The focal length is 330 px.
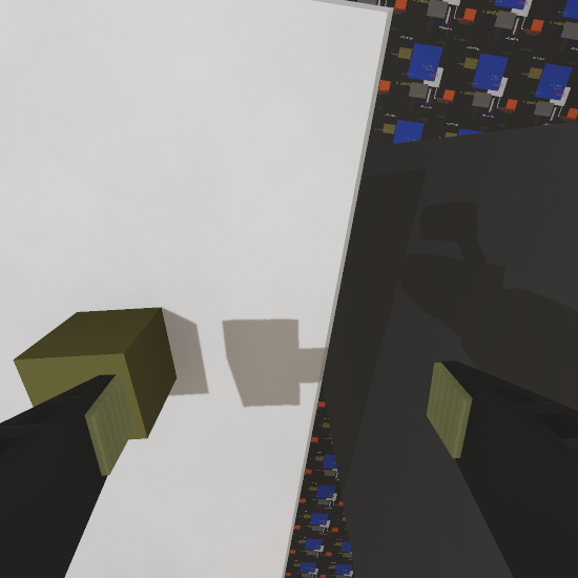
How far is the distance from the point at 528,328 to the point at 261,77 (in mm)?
310

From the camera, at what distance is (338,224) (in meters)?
0.123

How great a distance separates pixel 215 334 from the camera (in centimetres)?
13.9

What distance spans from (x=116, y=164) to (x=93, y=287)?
0.158ft

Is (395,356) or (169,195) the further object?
(395,356)

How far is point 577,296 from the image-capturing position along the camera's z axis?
0.831 feet

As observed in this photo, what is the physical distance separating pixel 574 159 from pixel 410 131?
0.772m

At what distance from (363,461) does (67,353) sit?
715 mm

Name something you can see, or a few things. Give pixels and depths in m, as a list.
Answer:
- cube (105, 352): 0.104 m

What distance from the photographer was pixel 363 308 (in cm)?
81.6

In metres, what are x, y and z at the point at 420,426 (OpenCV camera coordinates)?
(0.185, 0.193, 0.469)

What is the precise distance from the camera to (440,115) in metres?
0.938

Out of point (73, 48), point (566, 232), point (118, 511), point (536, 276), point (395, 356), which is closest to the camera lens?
point (73, 48)

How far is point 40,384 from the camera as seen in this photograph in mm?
106

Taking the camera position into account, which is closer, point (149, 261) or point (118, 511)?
point (149, 261)

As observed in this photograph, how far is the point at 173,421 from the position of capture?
156 millimetres

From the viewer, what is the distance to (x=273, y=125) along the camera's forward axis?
0.111 m

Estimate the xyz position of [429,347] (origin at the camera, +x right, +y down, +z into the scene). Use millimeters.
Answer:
(197, 82, 470)
